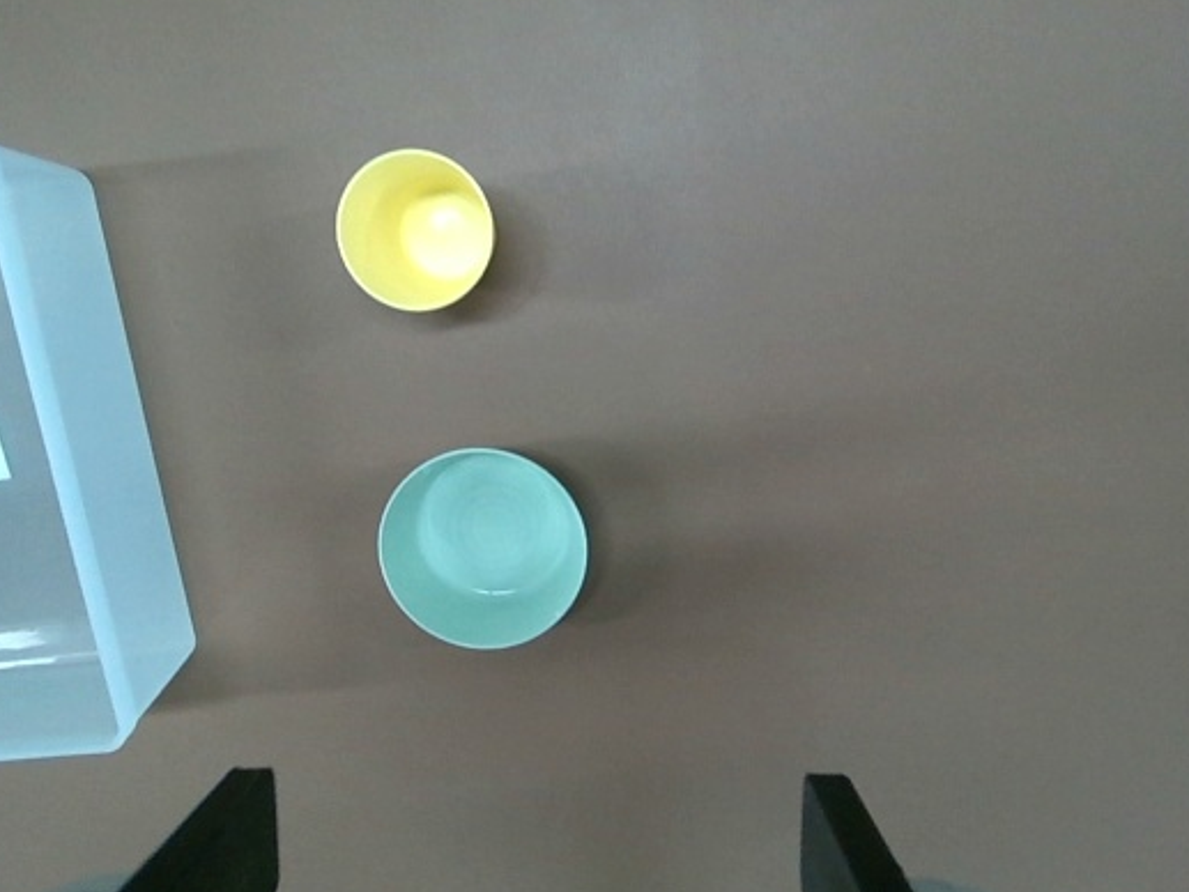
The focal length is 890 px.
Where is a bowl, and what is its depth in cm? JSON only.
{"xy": [484, 539], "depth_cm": 55.3}
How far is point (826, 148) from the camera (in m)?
0.499
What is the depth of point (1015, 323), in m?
0.518
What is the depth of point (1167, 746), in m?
0.576
